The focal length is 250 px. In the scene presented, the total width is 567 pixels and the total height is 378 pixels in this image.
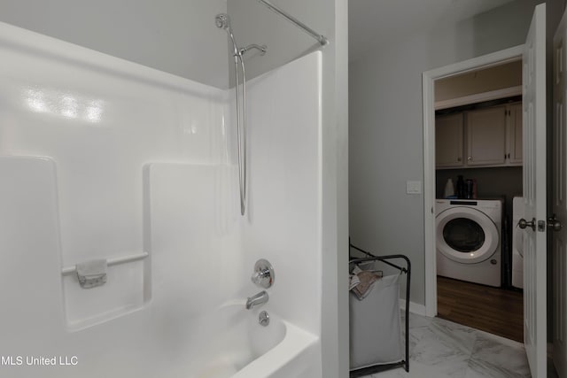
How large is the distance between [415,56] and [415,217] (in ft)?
4.63

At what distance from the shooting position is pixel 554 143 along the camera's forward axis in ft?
5.06

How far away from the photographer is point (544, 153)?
122 cm

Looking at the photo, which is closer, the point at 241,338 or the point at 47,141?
the point at 47,141

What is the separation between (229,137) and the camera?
4.80 ft

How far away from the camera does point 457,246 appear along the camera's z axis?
2.93 m

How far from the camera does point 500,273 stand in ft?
8.80

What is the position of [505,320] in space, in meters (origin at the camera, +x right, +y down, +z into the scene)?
(1.83, 1.08, 2.08)

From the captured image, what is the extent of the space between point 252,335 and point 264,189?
73 centimetres

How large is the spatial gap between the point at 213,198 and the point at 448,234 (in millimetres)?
2871

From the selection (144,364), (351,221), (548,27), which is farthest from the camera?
(351,221)

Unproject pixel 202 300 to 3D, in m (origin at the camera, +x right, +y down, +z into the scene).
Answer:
(-0.42, 0.58, 1.30)

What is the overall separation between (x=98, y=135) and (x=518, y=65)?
12.0 feet

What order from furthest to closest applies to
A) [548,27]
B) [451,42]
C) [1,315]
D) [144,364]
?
1. [451,42]
2. [548,27]
3. [144,364]
4. [1,315]

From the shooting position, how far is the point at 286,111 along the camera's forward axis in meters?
1.13

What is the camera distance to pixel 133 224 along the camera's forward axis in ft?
3.66

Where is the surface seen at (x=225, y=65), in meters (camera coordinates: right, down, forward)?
(-0.36, -0.76, 1.56)

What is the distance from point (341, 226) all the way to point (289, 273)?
32 centimetres

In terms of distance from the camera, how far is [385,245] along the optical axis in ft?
7.87

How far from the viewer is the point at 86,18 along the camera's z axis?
107cm

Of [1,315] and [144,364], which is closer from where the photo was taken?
[1,315]

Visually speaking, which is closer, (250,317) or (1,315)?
(1,315)

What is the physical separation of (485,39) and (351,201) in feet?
5.50
